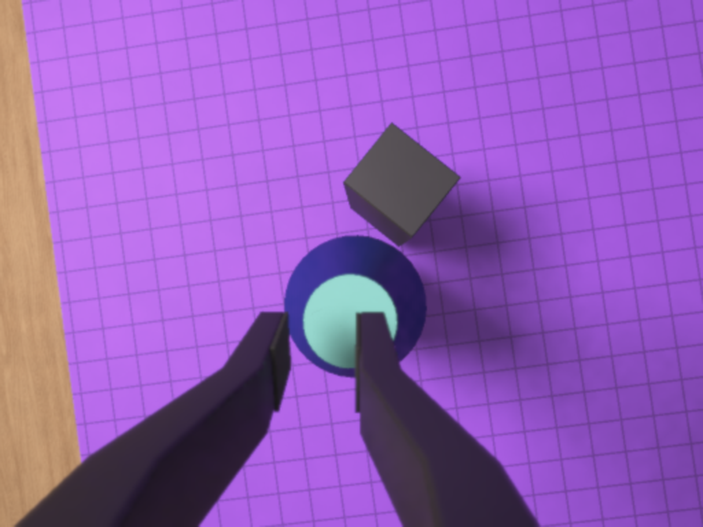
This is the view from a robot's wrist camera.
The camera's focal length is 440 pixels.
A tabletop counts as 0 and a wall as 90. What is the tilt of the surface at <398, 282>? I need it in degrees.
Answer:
62
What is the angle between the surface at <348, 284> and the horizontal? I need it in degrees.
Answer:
0
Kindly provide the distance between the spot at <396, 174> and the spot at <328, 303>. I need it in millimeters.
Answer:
105
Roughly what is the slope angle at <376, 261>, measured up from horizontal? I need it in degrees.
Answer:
62
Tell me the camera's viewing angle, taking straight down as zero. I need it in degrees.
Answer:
2
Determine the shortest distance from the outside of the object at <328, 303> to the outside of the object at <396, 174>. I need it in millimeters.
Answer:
11
